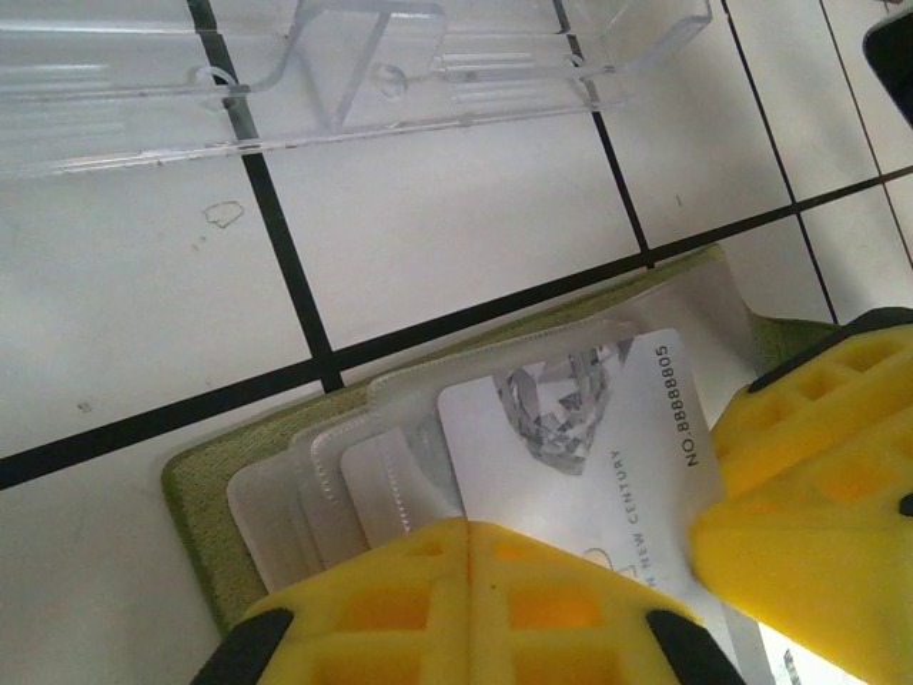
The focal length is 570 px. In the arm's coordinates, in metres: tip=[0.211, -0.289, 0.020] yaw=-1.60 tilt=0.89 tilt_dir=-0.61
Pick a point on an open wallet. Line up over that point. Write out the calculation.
Open wallet: at (194, 488)
Spot straight below the gripper: (421, 544)
Error right in the image: about -0.040 m
Error up in the image: about 0.010 m
Image right, in the arm's axes = (cos(yaw), sin(yaw)) = (cos(-1.60), sin(-1.60)) = (-0.029, -1.000)
Image up, in the arm's axes = (-sin(yaw), cos(yaw)) = (1.000, -0.029)
Move = error right * image right + error up * image up = -0.040 * (-0.029, -1.000) + 0.010 * (1.000, -0.029) = (0.011, 0.040) m
New position = tip + move = (0.211, -0.289) + (0.011, 0.040) = (0.222, -0.249) m
Distance to move = sqrt(0.011^2 + 0.040^2) = 0.041 m
Already lined up (within 0.02 m)? 0.041 >= 0.02, so no
